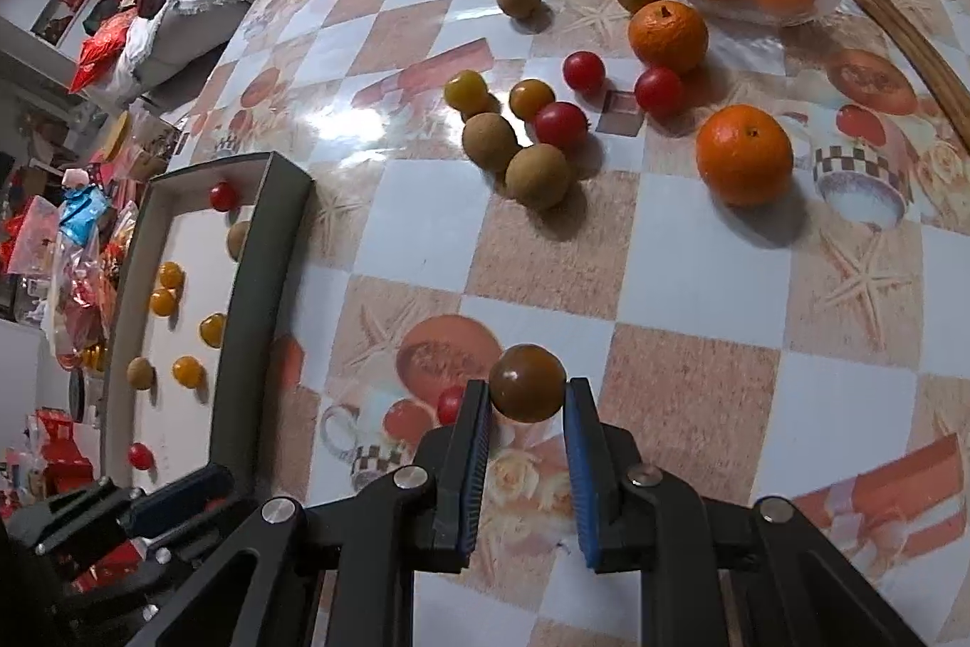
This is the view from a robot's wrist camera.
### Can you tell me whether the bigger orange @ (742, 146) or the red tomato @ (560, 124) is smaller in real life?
red tomato

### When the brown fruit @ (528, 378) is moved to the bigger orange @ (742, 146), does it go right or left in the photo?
right

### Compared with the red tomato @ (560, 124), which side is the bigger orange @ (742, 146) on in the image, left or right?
right

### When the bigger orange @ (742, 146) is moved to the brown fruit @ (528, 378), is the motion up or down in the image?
down

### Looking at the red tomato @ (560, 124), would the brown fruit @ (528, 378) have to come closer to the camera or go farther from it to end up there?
farther

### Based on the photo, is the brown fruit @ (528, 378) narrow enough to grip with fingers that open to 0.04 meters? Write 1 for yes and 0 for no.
1

